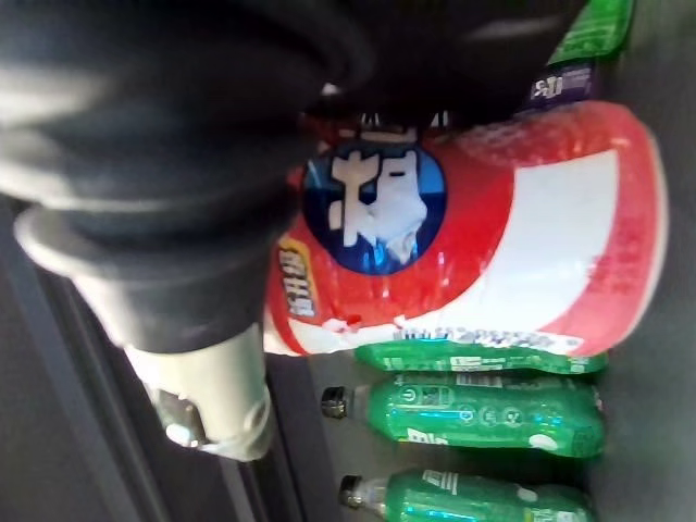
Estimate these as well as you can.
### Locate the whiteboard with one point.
Whiteboard not visible.

